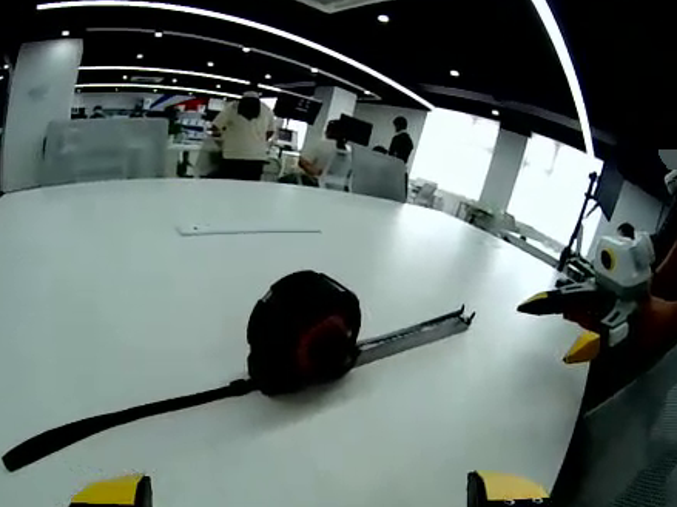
depth difference (the spot at pixel (136, 91) farther than the tape measure located at (304, 332)) (centimetres)	525.4
measured depth of the spot at pixel (306, 449) (centimetres)	18.1
est. distance the spot at pixel (136, 91) to the tape measure located at (304, 332) (centimetres)	768.7
